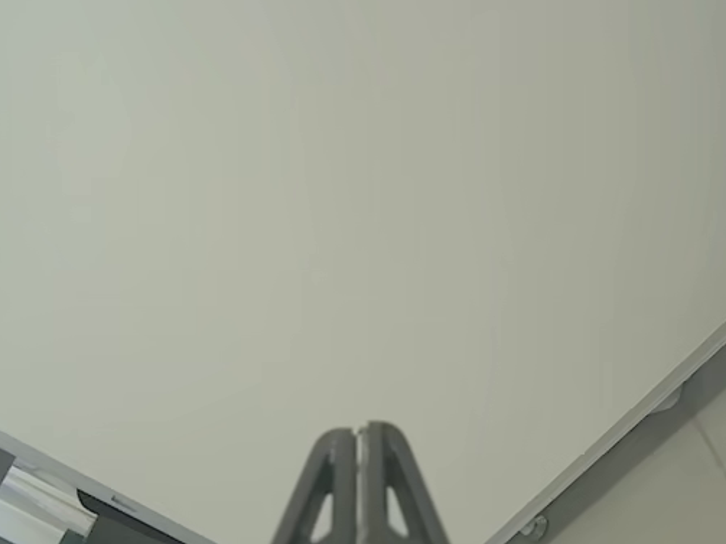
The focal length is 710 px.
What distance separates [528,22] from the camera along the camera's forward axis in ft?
1.985

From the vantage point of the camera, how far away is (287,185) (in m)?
0.662

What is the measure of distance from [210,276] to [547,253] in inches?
12.96

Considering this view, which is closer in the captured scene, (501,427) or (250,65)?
(250,65)

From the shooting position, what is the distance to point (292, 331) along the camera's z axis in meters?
0.725

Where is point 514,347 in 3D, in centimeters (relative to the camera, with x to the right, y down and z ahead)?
(15.5, 7.8, 72.9)

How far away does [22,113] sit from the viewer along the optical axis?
633 millimetres

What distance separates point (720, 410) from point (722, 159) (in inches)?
10.76

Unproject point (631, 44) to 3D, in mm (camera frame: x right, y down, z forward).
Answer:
(225, -190, 612)

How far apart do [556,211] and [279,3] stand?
0.307 meters

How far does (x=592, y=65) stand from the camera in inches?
24.36

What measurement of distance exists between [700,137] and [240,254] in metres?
0.433

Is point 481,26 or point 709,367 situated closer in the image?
point 481,26

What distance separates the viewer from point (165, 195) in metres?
0.665

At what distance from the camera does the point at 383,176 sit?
0.659 metres

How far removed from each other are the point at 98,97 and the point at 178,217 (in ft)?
0.408

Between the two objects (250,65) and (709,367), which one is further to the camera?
(709,367)

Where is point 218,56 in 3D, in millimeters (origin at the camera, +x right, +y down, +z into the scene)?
(-123, -182, 616)

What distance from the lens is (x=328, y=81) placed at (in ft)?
2.049

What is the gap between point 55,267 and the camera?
69.5 cm

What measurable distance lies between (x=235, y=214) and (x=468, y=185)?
0.716ft
